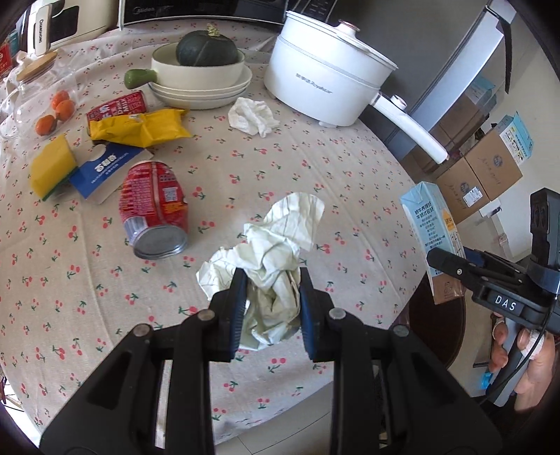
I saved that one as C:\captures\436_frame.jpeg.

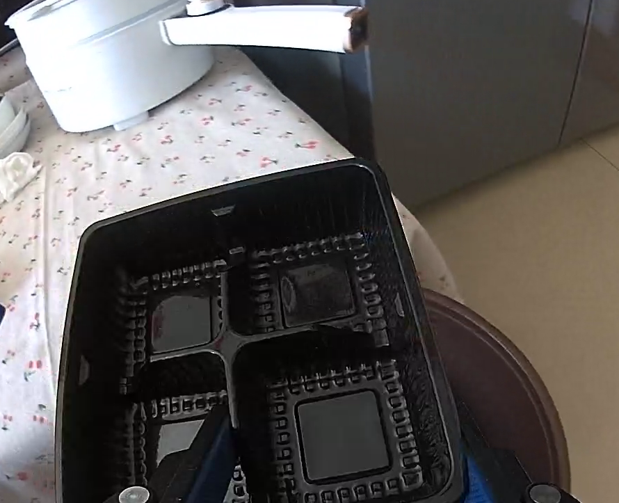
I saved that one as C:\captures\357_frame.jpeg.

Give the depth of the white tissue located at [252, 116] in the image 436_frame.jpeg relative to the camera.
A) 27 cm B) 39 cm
A) 27 cm
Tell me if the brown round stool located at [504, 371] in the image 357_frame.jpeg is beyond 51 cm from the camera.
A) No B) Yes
A) No
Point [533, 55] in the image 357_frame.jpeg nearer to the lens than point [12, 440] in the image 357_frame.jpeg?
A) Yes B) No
B) No
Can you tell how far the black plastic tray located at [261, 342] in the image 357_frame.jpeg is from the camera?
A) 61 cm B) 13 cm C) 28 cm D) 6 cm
B) 13 cm
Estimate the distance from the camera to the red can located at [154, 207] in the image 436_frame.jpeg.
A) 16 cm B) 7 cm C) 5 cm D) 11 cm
A) 16 cm
